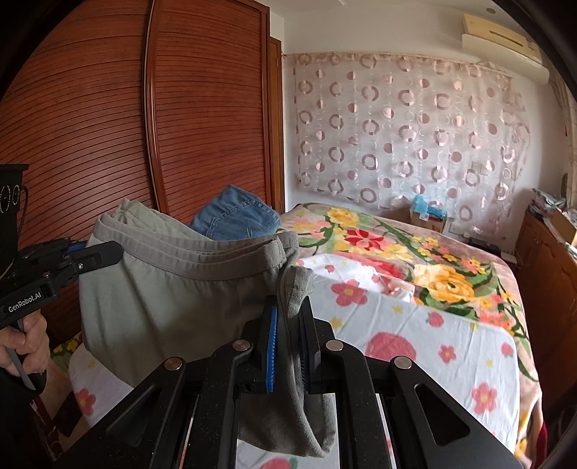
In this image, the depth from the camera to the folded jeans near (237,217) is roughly 14.7 inches.
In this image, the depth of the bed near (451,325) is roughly 10.7 inches.
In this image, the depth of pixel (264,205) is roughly 15.6 inches.
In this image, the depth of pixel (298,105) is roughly 74.3 inches.
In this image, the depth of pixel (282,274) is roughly 5.1 inches.
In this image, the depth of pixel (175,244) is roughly 6.6 inches.
